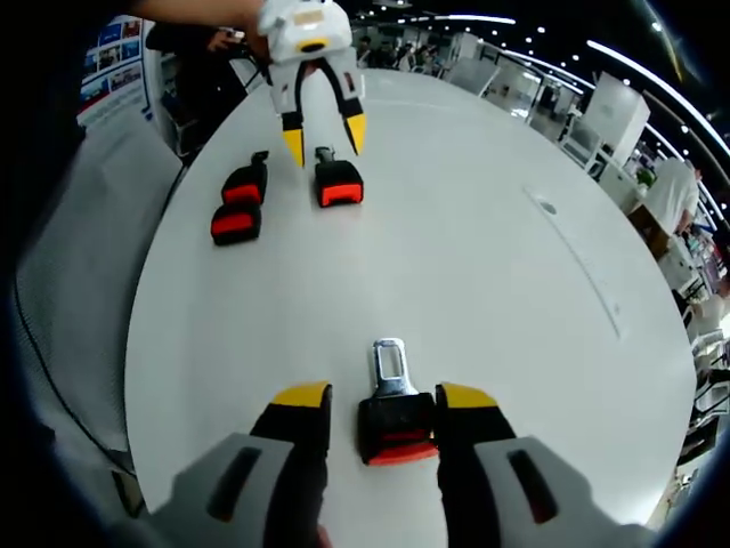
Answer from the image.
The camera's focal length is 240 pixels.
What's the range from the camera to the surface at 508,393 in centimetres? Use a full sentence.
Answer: As far as I can tell, the surface at 508,393 is 15.9 cm from the camera.
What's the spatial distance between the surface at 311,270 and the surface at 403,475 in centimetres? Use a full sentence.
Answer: The segment joining the surface at 311,270 and the surface at 403,475 has a length of 18.0 cm.
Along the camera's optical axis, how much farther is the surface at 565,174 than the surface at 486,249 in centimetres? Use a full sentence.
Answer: Compared with the surface at 486,249, the surface at 565,174 is farther from the lens by 23.2 cm.
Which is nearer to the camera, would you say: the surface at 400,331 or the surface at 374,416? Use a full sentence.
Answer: Of the surface at 400,331 and the surface at 374,416, the one in front from the camera's view is the surface at 374,416.
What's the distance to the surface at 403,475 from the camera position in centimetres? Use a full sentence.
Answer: The distance between the lens and the surface at 403,475 is 12.2 cm.
